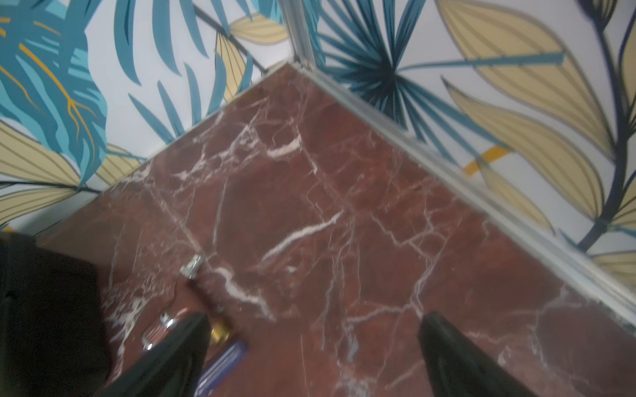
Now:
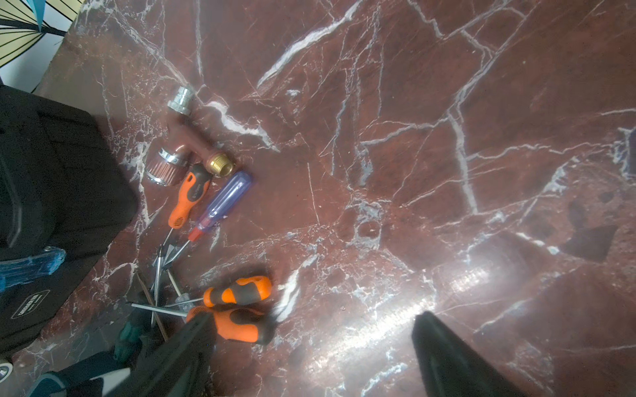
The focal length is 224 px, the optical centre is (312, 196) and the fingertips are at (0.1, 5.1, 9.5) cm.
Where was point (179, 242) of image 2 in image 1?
out of view
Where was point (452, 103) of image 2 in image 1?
[413, 293]
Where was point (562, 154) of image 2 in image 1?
[498, 344]
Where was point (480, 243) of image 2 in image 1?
out of view
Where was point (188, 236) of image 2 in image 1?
out of view
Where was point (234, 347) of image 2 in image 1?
out of view
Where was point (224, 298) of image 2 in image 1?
out of view
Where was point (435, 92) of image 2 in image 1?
[399, 283]
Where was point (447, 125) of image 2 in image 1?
[411, 310]
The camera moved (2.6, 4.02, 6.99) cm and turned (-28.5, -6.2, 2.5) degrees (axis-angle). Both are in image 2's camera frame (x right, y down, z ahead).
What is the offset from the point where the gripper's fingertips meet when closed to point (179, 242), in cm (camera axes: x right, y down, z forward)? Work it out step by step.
Same point in image 1: out of view, so can't triangulate
Depth ≈ 29.3 cm
Right of the camera ≈ -17.5 cm
Down from the camera ≈ 5.8 cm
From the fingertips = (right, down, depth) - fingertips = (-17.5, 5.8, 29.3) - (0.1, 5.1, 9.5) = (-17.6, 0.7, 19.8) cm
Between the fingers? no
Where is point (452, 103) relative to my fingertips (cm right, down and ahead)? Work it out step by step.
Same point in image 1: (413, 293)
Lens distortion: small, but non-square pixels can throw off triangulation
Depth ≈ 18.8 cm
Right of the camera ≈ 11.8 cm
Down from the camera ≈ -7.3 cm
From the fingertips = (right, down, depth) - fingertips = (11.8, -7.3, 18.8) - (0.1, 5.1, 9.5) = (11.7, -12.4, 9.3) cm
Between the fingers? no
